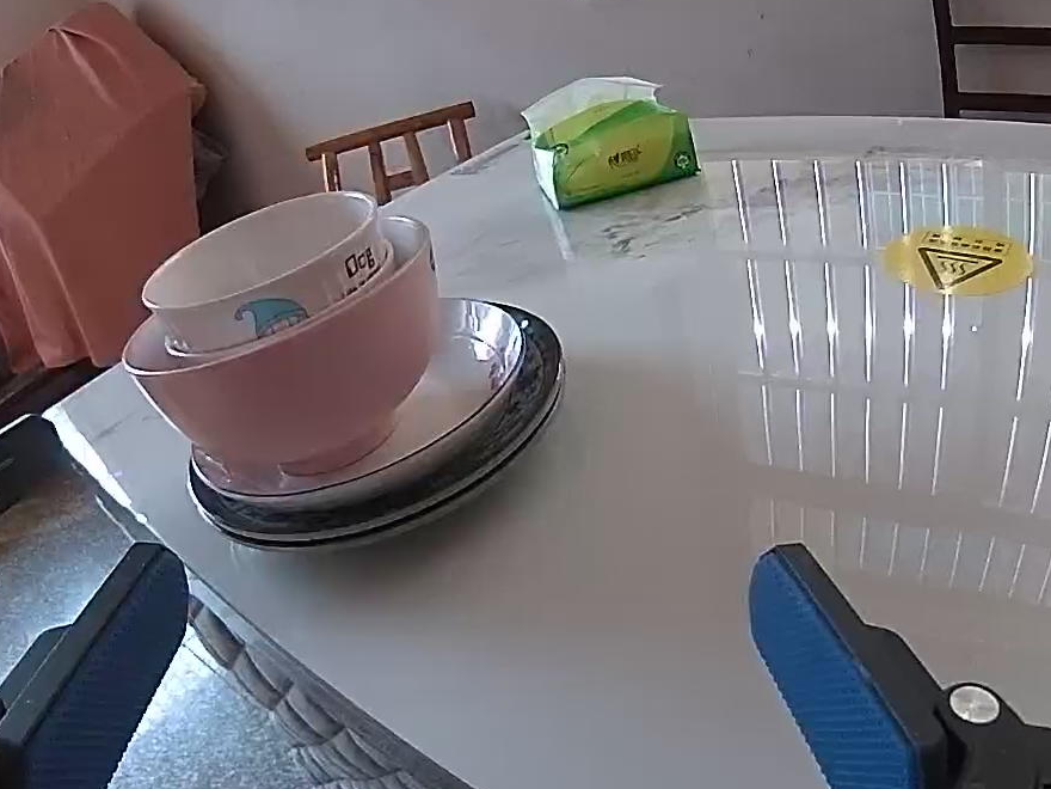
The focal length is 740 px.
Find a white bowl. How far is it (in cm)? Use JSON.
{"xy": [208, 312], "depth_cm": 27.8}
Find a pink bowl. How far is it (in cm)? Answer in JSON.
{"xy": [307, 398], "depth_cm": 27.8}
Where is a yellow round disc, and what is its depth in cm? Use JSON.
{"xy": [932, 258], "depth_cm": 37.3}
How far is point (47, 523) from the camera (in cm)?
180.3
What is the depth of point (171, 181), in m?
2.168
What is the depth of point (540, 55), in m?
1.489
